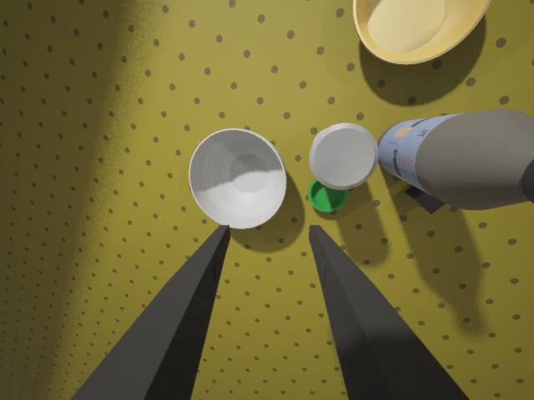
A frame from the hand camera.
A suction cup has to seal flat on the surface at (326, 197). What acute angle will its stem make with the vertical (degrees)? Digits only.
0
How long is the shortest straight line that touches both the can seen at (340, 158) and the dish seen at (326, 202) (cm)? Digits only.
0.6
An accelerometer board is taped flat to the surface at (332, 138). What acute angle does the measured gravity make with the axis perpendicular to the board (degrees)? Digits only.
0
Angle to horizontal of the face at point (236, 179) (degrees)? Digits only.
1
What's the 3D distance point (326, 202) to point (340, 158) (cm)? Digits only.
15.1
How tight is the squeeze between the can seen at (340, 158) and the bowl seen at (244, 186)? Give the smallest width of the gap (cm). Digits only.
3.4
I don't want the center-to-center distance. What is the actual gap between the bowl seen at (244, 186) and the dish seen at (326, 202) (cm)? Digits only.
3.4
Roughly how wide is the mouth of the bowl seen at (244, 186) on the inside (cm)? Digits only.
12.4
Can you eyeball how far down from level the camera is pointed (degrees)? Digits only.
70
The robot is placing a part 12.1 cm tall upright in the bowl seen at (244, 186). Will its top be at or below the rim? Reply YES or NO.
NO
